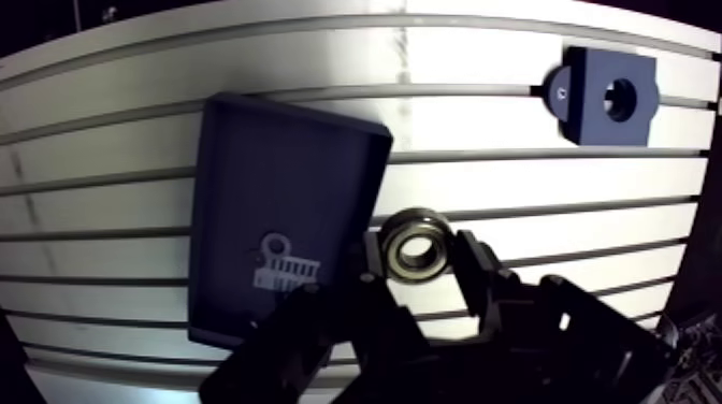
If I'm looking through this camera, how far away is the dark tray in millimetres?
Roughly 306 millimeters from the viewpoint.
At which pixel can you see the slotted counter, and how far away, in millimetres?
(516, 183), 310 millimeters
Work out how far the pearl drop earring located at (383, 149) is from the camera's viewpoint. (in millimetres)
I don't see any pearl drop earring in this image.
